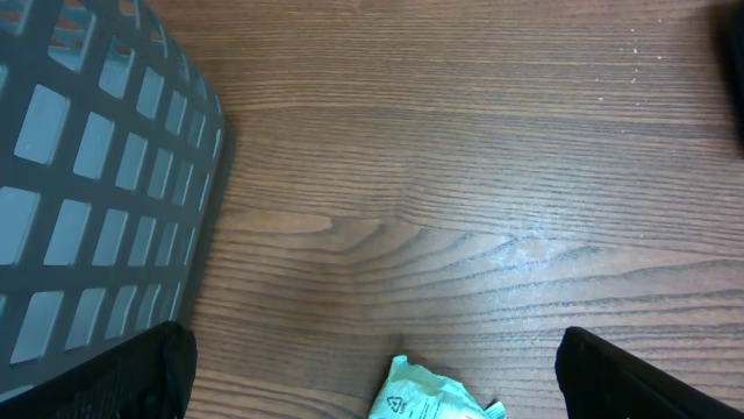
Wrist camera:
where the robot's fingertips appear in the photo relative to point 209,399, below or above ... above
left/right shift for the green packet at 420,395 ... right: 3.0 centimeters
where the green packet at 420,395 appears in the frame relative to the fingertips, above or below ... below
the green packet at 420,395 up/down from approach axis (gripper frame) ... down: 13.3 centimeters
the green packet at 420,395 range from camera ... 23.2 centimeters
